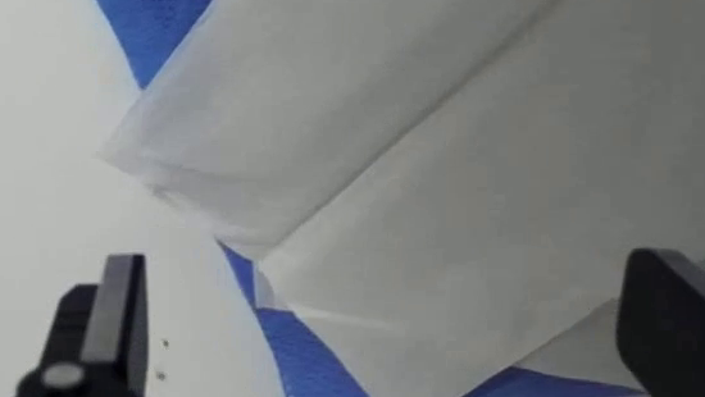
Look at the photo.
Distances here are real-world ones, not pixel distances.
Can you measure pixel (x=308, y=281) to pixel (x=16, y=30)? Reply in plain English.
=> The real-world distance between pixel (x=308, y=281) and pixel (x=16, y=30) is approximately 147 mm.
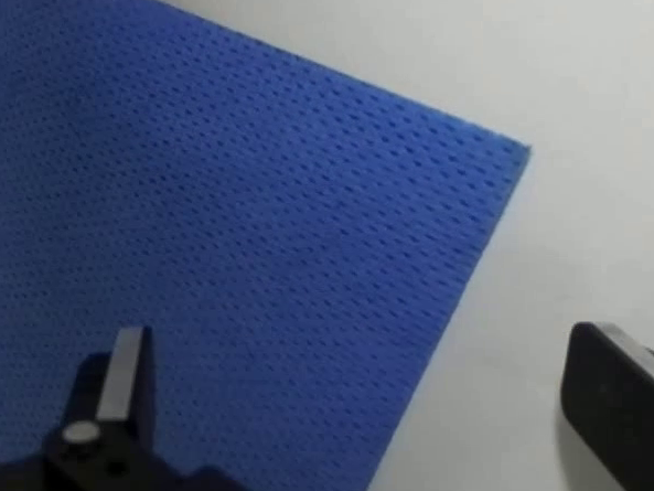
Can you measure pixel (x=89, y=185) to the blue placemat at (x=220, y=225)? Reply in plain English.
=> The real-world distance between pixel (x=89, y=185) and the blue placemat at (x=220, y=225) is approximately 51 mm.
